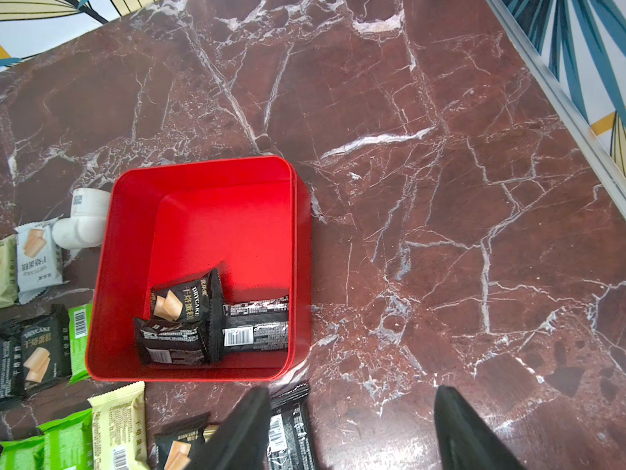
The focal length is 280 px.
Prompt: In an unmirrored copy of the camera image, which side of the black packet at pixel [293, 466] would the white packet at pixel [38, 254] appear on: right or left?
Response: Left

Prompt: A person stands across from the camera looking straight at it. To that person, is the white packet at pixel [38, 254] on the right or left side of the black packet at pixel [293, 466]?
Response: Right

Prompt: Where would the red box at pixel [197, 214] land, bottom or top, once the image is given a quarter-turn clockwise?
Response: Top

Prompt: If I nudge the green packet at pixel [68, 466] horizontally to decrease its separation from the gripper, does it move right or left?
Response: Right

